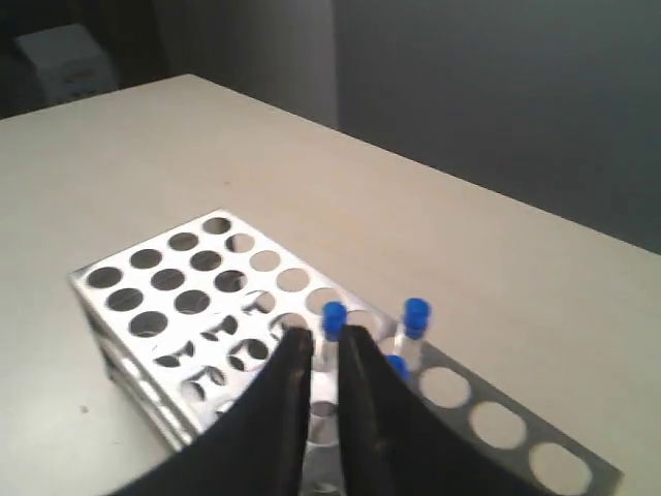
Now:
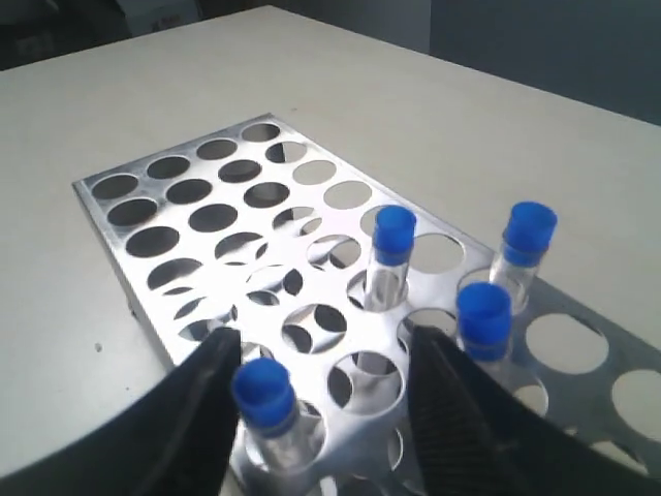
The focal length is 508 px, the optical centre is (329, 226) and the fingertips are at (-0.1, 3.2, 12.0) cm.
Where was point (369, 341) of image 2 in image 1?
[318, 393]
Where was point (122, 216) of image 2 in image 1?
[117, 303]
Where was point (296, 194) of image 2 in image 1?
[254, 280]
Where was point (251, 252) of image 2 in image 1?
[224, 329]
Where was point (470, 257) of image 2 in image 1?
[383, 328]
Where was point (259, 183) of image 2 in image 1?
[223, 271]
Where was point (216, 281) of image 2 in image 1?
[204, 354]
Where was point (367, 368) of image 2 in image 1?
[317, 413]
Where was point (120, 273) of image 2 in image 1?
[124, 350]
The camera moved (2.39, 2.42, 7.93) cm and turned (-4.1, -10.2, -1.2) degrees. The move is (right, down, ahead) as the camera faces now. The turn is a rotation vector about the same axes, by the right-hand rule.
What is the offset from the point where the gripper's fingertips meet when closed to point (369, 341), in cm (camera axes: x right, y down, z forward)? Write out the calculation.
In image 1: (318, 393)
Lens distortion: small
Corrected for the turn = (318, 393) rotated by (4.1, 10.2, 1.2) degrees = (405, 356)
Shift in x = 405 - 369 = 36 px
Pixels from centre = 405 - 329 = 76 px
Depth = (focal length * move right - pixels from centre * move ahead) / shift = (508 * 2.39 - 76 * 7.93) / 36 = (1214.12 - 602.68) / 36 = 611.44 / 36 = 17.0 cm
Right of the camera = (x - centre x) * depth / focal length = (369 - 329) * 17.0 / 508 = 1.3 cm
Down from the camera = (y - centre y) * depth / focal length = (341 - 226) * 17.0 / 508 = 3.8 cm
Offset = (right, down, depth) - fingertips = (1.3, 3.8, 17.0) - (-0.1, 3.2, 12.0) = (1.4, 0.6, 5.0) cm
If I closed now, would that point be between the fingertips? no
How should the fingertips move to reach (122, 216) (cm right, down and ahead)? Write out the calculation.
In image 1: (117, 303)
Lens distortion: small
Corrected for the turn = (117, 303) rotated by (4.1, 10.2, 1.2) degrees = (217, 260)
Shift in x = 217 - 122 = 95 px
Pixels from centre = 217 - 329 = -112 px
Depth = (focal length * move right - pixels from centre * move ahead) / shift = (508 * 2.39 - (-112) * 7.93) / 95 = (1214.12 - (-888.16)) / 95 = 2102.28 / 95 = 22.1 cm
Right of the camera = (x - centre x) * depth / focal length = (122 - 329) * 22.1 / 508 = -9.0 cm
Down from the camera = (y - centre y) * depth / focal length = (216 - 226) * 22.1 / 508 = -0.4 cm
Offset = (right, down, depth) - fingertips = (-9.0, -0.4, 22.1) - (-0.1, 3.2, 12.0) = (-8.9, -3.6, 10.1) cm
If I closed now, would that point be between the fingertips? no
